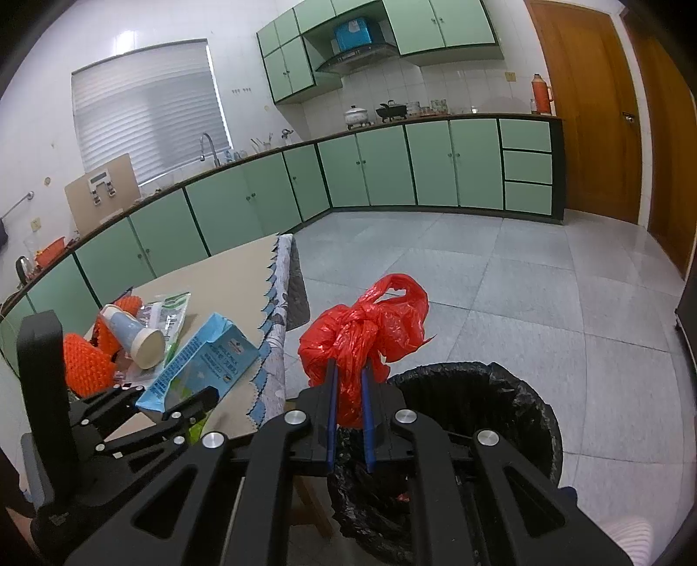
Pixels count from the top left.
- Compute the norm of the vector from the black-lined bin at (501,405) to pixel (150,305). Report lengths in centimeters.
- approximately 57.7 centimetres
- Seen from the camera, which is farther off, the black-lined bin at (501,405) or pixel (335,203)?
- pixel (335,203)
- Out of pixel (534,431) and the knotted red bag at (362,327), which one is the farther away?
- pixel (534,431)
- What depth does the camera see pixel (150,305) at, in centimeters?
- approximately 32.8 centimetres
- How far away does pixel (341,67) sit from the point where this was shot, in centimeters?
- approximately 187.9 centimetres
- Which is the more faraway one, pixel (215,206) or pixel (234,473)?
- pixel (215,206)
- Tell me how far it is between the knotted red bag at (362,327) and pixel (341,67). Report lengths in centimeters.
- approximately 284.0 centimetres
